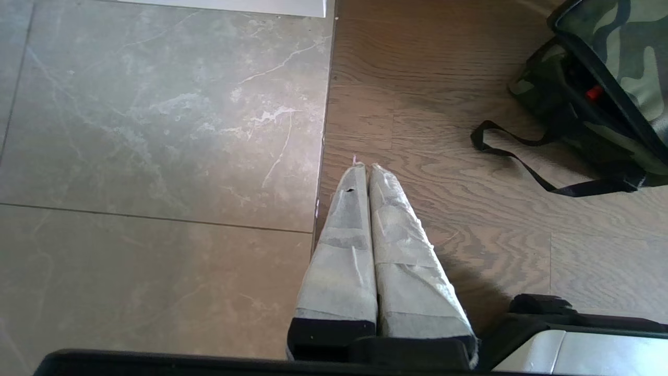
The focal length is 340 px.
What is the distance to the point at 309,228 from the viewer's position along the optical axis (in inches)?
23.95

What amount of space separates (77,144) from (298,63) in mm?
447

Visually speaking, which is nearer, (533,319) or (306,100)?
(533,319)

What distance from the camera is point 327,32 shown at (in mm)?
660

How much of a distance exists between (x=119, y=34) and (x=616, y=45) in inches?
33.78

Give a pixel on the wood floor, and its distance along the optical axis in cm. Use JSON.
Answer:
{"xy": [469, 208], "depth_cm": 62.0}

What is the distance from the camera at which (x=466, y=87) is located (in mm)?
647

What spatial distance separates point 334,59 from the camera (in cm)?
65.3

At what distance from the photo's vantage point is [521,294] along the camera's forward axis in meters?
0.564

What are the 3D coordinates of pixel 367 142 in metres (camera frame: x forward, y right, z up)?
(0.634, 0.057, 0.097)

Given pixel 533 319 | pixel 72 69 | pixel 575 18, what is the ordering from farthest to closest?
pixel 72 69 > pixel 575 18 > pixel 533 319

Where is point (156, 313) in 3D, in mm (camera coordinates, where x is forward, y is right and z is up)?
(587, -318, -210)

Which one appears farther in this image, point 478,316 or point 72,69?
point 72,69

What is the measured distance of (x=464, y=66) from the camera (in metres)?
0.653

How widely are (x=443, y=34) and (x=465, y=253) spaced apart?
16.81 inches

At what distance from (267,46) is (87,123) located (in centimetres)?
37.4

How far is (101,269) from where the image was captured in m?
0.599

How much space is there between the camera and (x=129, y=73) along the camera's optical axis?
64.5 centimetres
